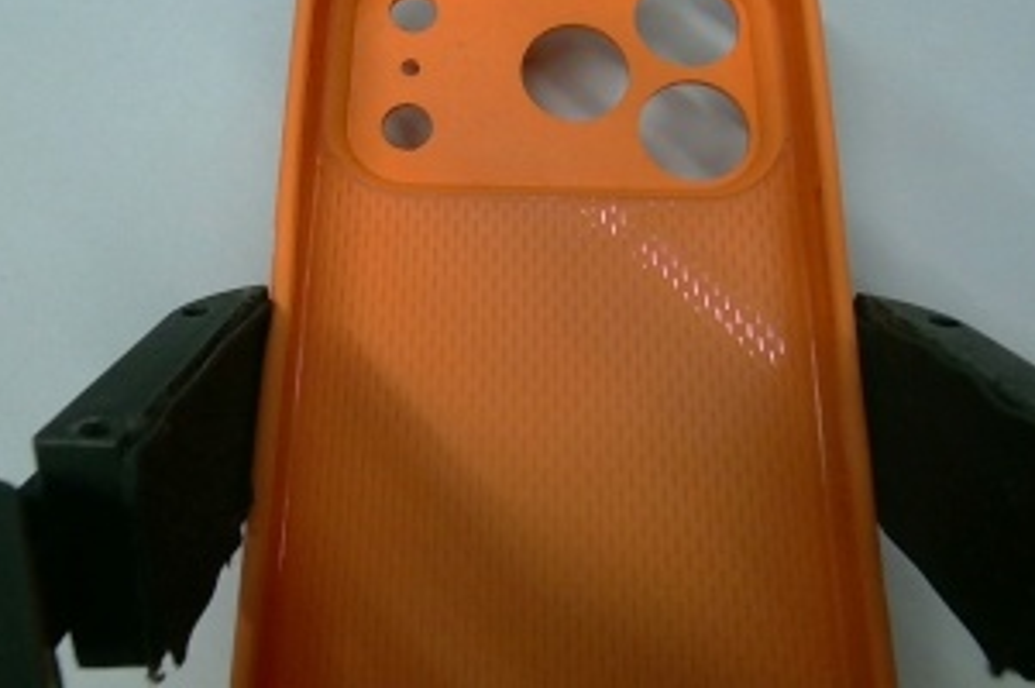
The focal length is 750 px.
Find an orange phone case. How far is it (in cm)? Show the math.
Location: (565, 476)
Edges: (273, 285), (847, 285)
Size in the image = 847 − 273 = 574 px
Actual size ≈ 6.6 cm
Distance = focal length × actual size ÷ size in the image = 750 × 6.6 ÷ 574 = 8.6 cm
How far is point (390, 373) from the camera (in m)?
0.089
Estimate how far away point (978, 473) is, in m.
0.068
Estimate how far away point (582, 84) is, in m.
0.114
